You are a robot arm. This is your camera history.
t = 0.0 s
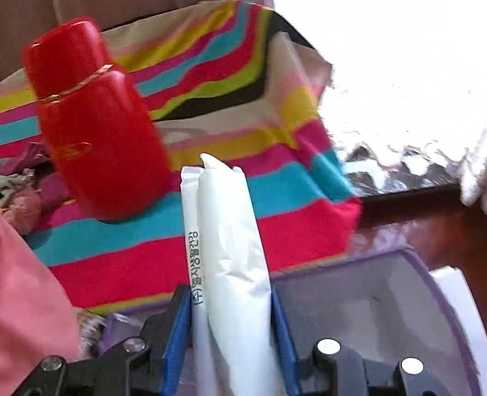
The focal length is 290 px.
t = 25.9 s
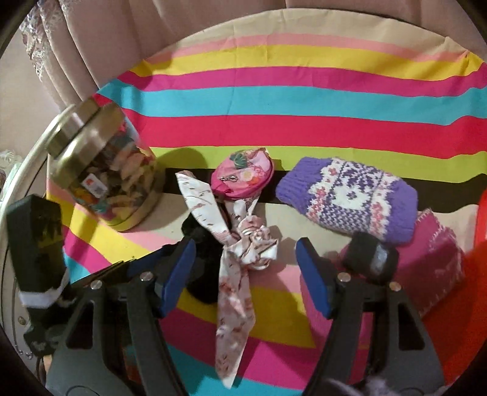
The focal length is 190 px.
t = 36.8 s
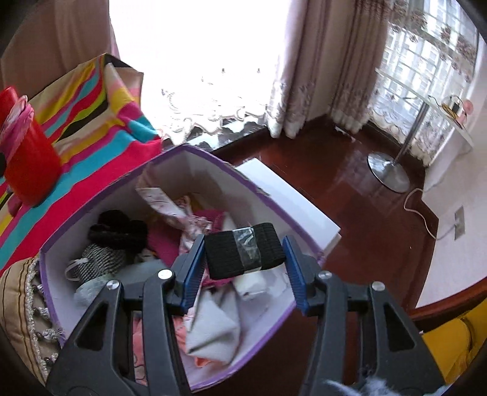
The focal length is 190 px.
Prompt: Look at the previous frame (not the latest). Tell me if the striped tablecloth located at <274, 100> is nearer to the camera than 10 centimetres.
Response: no

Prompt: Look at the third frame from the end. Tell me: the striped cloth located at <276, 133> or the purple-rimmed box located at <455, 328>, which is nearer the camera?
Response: the purple-rimmed box

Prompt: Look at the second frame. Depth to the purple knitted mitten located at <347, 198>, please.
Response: Its depth is about 13.1 centimetres.

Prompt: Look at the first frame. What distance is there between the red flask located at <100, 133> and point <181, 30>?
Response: Looks like 46.3 centimetres.

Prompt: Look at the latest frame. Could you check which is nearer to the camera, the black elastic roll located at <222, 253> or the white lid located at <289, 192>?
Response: Should be the black elastic roll.

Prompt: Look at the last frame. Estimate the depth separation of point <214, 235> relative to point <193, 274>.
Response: Around 2.5 centimetres deeper.

